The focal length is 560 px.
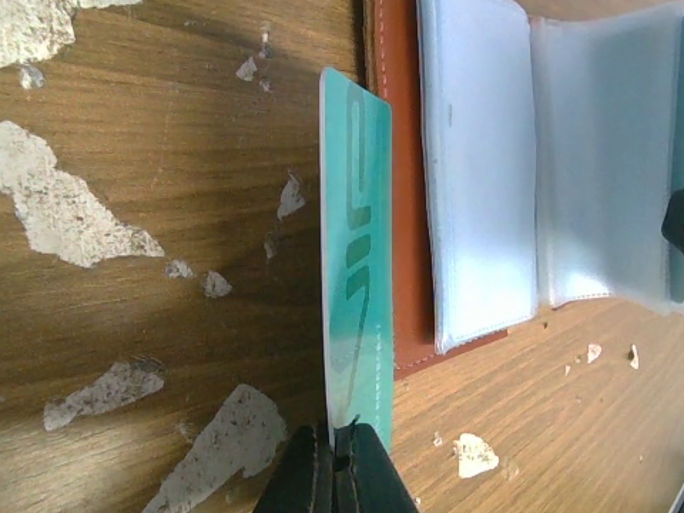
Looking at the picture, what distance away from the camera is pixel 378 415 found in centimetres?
12.2

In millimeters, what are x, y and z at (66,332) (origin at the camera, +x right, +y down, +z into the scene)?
(-40, 11, 81)

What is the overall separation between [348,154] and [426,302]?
52 mm

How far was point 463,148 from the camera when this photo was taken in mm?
146

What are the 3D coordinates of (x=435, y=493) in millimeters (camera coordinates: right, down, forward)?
(26, 66, 155)

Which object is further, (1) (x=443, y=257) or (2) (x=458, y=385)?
(2) (x=458, y=385)

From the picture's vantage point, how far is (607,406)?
269mm

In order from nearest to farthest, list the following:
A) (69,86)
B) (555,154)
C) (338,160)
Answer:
(69,86) < (338,160) < (555,154)

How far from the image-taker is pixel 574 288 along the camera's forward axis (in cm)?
19.3

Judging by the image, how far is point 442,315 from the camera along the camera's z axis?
142 millimetres

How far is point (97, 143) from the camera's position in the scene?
0.085 m

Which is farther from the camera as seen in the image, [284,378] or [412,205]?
[412,205]

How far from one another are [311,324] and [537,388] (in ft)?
0.404

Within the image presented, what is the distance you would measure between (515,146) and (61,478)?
0.143 m

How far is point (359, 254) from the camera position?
11.3 centimetres

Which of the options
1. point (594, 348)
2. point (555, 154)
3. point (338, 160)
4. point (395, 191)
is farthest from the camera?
point (594, 348)

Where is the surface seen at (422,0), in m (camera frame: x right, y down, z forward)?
(0.020, -0.062, 0.136)

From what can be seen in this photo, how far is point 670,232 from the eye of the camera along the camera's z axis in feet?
0.541

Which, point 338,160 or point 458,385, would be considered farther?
point 458,385

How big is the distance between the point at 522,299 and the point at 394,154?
0.069 meters

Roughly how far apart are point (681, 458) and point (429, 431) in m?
0.337

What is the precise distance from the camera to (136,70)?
0.294ft

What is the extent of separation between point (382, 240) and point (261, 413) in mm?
45
